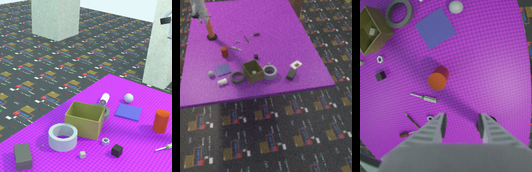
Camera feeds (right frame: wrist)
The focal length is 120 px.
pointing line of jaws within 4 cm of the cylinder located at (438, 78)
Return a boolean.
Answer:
false
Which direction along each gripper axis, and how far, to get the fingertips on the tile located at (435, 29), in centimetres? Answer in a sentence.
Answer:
Travel 8.6 cm left, 10.4 cm up and 30.1 cm forward.
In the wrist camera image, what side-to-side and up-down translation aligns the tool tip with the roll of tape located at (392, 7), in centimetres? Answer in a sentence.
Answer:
Go 24.2 cm left and 20.0 cm up.
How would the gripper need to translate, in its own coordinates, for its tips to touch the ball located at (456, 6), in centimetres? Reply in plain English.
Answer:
1.9 cm left, 16.4 cm up and 26.6 cm forward to reach the ball located at (456, 6).
